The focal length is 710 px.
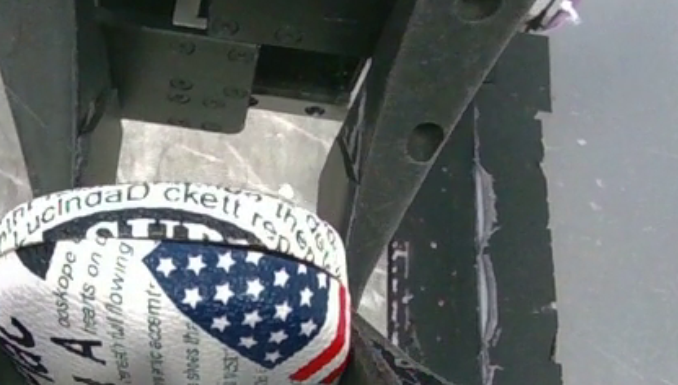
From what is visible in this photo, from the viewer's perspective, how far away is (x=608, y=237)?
54.7 centimetres

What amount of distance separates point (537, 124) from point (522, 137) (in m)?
0.017

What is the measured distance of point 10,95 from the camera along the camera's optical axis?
0.144 m

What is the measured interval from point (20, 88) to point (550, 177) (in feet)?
1.518

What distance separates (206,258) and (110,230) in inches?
0.55

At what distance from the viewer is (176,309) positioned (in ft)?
0.310

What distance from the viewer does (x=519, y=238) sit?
1.729ft

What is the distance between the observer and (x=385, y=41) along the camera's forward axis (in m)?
0.160

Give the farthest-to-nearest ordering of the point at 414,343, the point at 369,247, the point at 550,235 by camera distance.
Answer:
1. the point at 550,235
2. the point at 414,343
3. the point at 369,247

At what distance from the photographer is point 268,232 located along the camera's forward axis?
0.099 metres

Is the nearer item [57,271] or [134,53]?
[57,271]

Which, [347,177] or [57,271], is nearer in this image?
[57,271]

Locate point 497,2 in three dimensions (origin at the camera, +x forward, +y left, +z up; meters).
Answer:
(0.138, -0.028, 0.035)

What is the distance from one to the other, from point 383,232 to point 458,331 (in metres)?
0.343

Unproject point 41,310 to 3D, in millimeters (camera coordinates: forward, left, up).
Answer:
(97, 43, -17)

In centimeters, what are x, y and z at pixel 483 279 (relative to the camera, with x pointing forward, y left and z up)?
(51.1, -9.7, -6.1)

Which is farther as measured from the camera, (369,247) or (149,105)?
(149,105)

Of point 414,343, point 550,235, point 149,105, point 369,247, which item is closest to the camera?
point 369,247

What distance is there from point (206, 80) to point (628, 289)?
17.05 inches

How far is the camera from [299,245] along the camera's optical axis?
10.0cm

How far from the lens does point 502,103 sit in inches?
22.14

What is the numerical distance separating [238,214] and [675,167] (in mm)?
551

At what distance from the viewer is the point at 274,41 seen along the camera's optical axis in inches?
6.69
